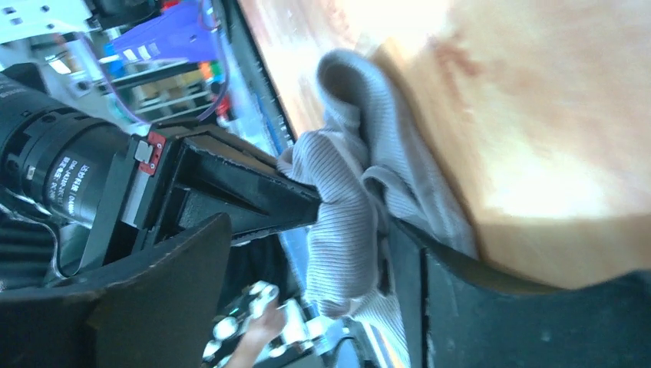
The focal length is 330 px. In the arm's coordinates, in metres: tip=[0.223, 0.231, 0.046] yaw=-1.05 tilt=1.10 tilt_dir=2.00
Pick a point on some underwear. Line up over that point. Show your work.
Underwear: pixel (345, 222)
Going straight down, the gripper lands at: (325, 215)
Gap right in the image ≈ 0.010 m
Gap up in the image ≈ 0.003 m
Image right, in the arm's axes = (cos(yaw), sin(yaw)) = (cos(-1.05), sin(-1.05)) = (0.498, -0.867)
Image up, in the arm's axes = (-sin(yaw), cos(yaw)) = (0.867, 0.498)
Move = gap right × image right + gap up × image up = 0.010 × (0.498, -0.867) + 0.003 × (0.867, 0.498) = (0.008, -0.007) m
Goal = tip + move = (0.223, 0.231) + (0.008, -0.007) = (0.231, 0.224) m
Length of the move = √(0.008² + (-0.007)²) = 0.011 m
Lined up before the move (within 0.02 m)? 0.011 < 0.02, so yes
